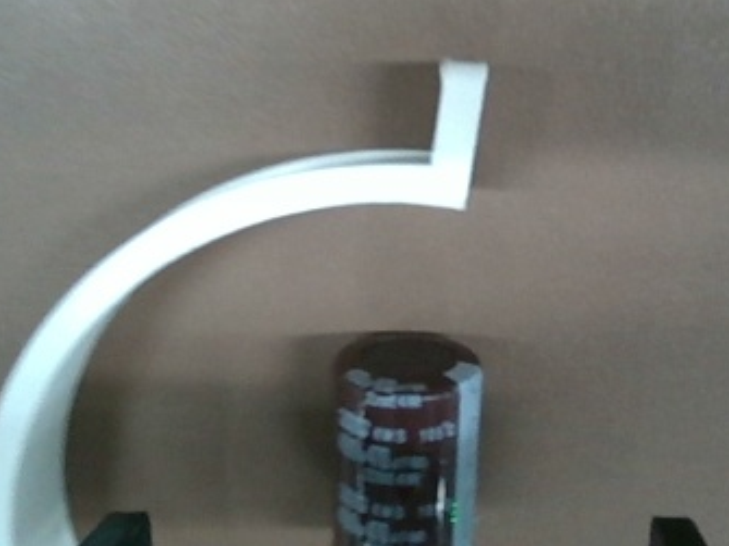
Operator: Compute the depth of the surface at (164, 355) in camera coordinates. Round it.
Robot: ~7 in
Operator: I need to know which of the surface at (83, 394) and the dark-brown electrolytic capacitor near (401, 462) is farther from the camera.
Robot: The surface at (83, 394)
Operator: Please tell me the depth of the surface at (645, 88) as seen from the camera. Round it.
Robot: ~7 in
